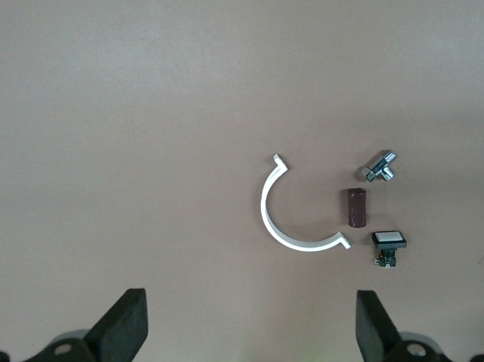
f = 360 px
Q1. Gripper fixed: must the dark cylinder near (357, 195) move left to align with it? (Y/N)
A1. Y

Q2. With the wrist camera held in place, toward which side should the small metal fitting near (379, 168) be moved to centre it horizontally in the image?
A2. Left

